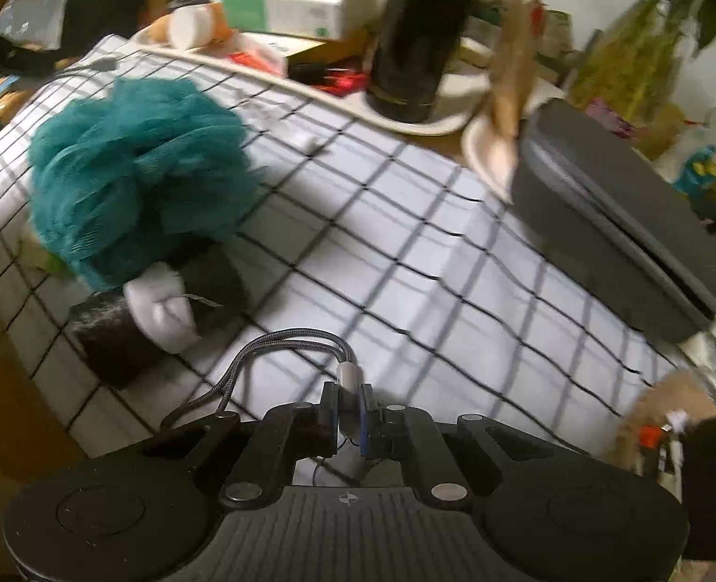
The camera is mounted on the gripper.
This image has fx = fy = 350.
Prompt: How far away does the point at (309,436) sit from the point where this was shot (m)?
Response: 0.088 meters

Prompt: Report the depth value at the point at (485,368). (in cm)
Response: 18.6 centimeters

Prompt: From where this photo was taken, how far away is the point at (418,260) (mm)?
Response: 212 millimeters

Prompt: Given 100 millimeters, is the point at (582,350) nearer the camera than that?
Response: No

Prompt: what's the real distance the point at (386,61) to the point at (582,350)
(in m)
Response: 0.261 meters

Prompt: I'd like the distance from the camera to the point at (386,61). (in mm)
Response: 239 millimeters

